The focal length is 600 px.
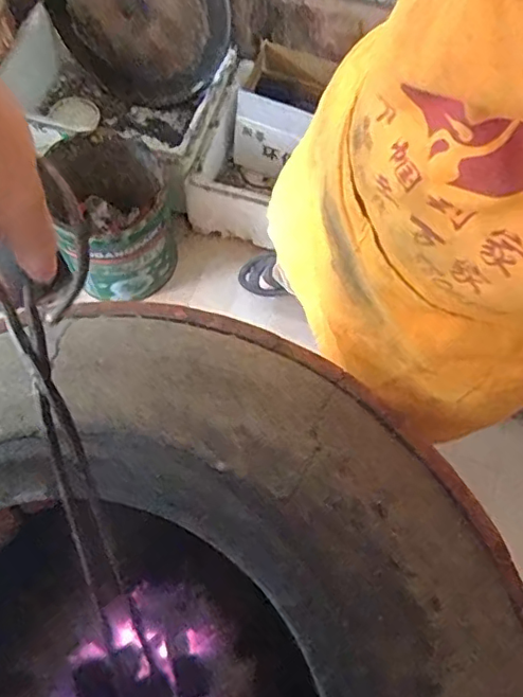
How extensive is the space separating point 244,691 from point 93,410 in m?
0.607

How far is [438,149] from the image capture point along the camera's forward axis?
321 mm

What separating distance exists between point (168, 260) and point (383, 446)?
1.046 metres

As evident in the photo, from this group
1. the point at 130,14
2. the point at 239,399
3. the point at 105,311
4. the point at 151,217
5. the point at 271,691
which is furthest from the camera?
the point at 130,14

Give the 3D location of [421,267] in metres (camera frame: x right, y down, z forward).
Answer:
(0.113, -0.057, 0.422)

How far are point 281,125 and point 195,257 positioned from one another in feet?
1.332

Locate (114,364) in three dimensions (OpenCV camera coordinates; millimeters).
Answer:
(-126, 14, 512)

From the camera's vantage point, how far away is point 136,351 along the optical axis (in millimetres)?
523

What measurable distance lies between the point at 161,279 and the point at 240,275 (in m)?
0.203

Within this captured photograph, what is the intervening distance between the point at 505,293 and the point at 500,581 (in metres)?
0.265

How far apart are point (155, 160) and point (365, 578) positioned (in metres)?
1.076

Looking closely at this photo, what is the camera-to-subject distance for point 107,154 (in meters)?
1.368

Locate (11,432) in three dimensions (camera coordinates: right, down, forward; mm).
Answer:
(-201, 67, 481)

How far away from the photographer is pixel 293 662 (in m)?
0.916

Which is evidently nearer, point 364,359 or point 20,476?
point 20,476

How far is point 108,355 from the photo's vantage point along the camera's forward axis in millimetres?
517

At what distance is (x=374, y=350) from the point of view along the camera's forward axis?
2.039ft

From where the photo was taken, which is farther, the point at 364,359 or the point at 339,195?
the point at 364,359

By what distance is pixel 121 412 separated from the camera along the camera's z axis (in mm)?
488

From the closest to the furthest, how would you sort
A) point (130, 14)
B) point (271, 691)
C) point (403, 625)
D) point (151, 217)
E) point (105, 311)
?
point (403, 625) → point (105, 311) → point (271, 691) → point (151, 217) → point (130, 14)

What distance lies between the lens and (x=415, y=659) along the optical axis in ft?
1.431

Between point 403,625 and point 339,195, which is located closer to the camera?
point 403,625

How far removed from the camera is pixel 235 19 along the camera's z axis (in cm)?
149.7
